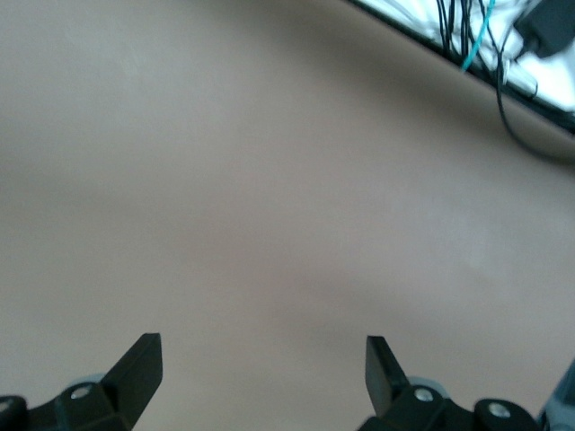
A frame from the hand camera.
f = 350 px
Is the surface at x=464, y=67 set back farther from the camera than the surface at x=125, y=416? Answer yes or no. Yes
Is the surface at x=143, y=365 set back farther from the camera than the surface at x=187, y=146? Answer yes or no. No
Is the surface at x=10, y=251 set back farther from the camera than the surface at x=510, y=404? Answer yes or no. Yes
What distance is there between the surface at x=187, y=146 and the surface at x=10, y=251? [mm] Best guess: 339 millimeters.
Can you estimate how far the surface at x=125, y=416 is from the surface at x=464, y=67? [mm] About 660 millimeters apart.
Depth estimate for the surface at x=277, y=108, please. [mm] I'd estimate 569 millimeters.
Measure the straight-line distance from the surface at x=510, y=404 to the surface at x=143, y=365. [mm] The distance is about 123 millimeters.
